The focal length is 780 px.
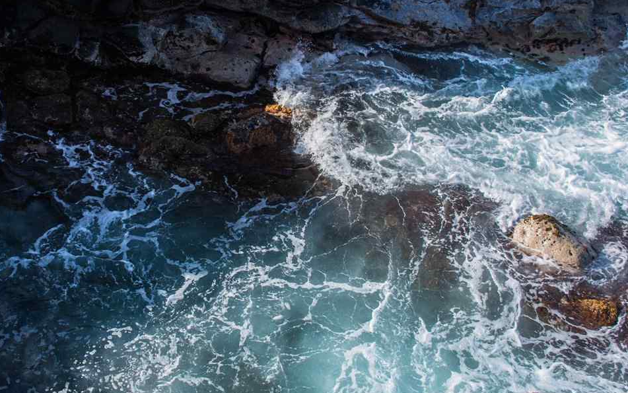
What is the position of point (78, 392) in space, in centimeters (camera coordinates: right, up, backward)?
(-416, -345, -1355)

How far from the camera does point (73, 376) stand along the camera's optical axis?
13.8m

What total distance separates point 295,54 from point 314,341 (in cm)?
827

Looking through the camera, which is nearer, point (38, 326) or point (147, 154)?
point (38, 326)

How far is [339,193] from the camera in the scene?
59.0ft

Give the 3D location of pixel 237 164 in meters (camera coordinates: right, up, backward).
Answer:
(-1.79, 0.74, -18.05)

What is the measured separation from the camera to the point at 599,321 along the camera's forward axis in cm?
1642

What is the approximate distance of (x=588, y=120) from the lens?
21.0m

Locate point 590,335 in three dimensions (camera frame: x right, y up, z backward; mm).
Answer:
(5286, -2663, -16208)

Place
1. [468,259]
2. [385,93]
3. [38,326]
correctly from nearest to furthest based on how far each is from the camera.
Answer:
[38,326]
[468,259]
[385,93]

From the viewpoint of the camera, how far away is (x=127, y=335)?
14618mm

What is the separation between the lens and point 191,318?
49.8 ft

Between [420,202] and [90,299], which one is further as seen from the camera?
[420,202]

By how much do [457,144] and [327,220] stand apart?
423 cm

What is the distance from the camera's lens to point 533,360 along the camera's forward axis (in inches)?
612

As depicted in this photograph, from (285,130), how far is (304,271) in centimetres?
395

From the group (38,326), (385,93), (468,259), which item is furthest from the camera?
(385,93)

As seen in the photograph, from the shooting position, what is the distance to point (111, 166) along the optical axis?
17.5 m

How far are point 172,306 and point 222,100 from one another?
6.04 metres

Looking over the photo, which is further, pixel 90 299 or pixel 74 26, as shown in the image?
pixel 74 26

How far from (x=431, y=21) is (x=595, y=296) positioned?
8.76 m

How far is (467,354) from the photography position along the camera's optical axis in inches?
609

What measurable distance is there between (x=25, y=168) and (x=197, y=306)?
5.22 meters
